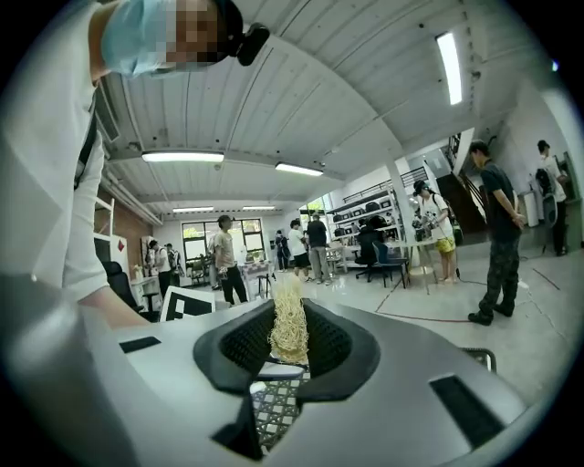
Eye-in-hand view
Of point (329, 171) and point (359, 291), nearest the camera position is point (359, 291).
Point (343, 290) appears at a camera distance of 2.28 meters.
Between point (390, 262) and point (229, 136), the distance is 3.27 meters.
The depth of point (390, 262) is 1.95 meters.
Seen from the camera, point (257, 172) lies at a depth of 2.98 meters.
